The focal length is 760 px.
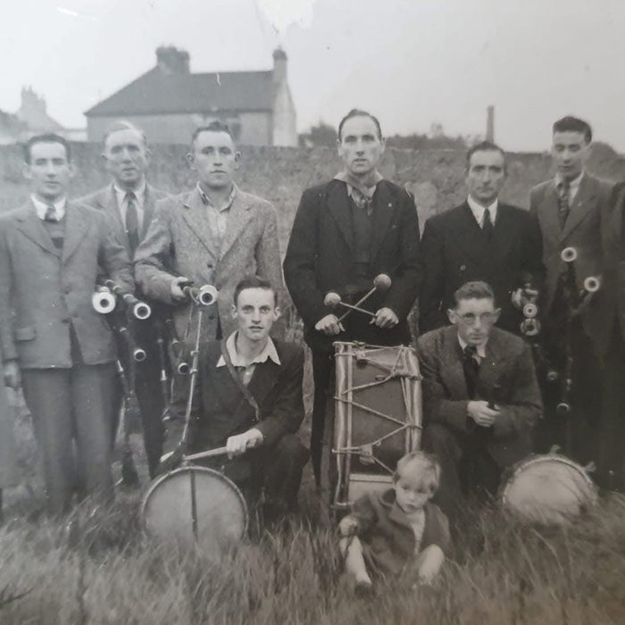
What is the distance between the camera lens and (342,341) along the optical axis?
126 inches

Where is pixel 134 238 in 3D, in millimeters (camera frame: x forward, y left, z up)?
(3246, 761, 315)

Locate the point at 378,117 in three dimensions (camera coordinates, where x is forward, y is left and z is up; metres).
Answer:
(3.16, -0.27, 0.81)

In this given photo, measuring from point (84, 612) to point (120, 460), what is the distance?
28.3 inches

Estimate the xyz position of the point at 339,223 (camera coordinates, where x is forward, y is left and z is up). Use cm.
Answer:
(324, -12, 38)

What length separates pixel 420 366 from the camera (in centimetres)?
317

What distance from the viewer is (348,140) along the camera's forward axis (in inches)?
125

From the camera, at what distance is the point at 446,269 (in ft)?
10.8

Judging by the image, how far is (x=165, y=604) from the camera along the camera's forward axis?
2645 millimetres

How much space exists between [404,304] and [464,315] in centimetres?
26

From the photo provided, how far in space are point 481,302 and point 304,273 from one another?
758 mm

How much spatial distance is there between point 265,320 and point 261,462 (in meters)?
0.58

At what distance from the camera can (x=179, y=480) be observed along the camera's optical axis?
113 inches

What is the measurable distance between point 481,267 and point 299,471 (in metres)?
1.16

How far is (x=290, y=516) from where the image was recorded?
3053 millimetres

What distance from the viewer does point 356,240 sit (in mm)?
3246

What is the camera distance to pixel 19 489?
3.11 metres

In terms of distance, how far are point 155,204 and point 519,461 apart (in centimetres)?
185
